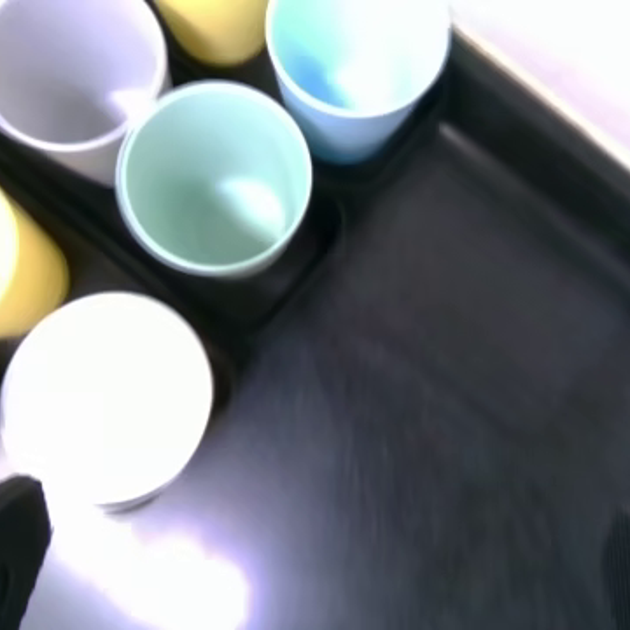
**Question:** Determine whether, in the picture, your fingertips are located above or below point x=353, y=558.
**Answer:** The fingertips appear above point x=353, y=558 in the picture.

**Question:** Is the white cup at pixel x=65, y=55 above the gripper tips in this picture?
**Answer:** Yes.

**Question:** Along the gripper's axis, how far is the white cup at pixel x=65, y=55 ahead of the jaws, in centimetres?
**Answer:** Still 19.9 cm.

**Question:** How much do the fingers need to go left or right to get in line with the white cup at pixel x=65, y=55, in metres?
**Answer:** 0.128 m left.

